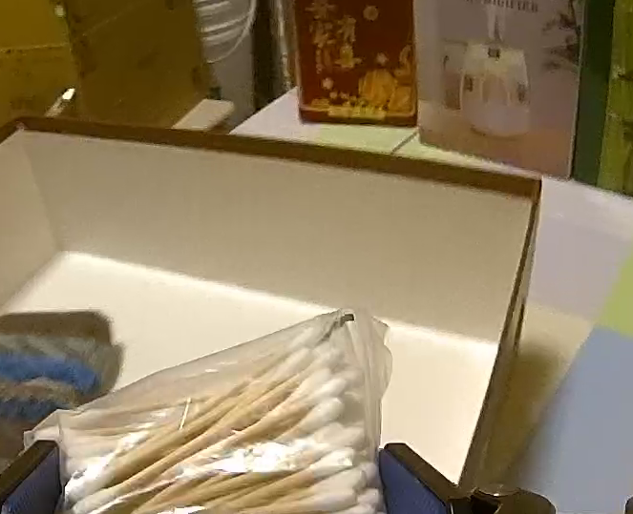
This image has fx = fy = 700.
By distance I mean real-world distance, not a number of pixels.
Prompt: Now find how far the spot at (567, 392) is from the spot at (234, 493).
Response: roughly 0.298 m

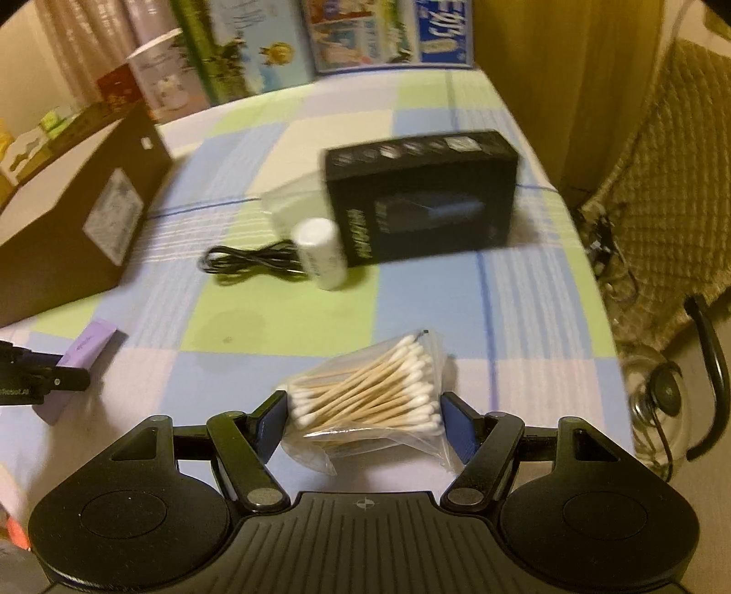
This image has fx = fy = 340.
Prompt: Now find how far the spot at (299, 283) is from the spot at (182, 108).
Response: roughly 0.556 m

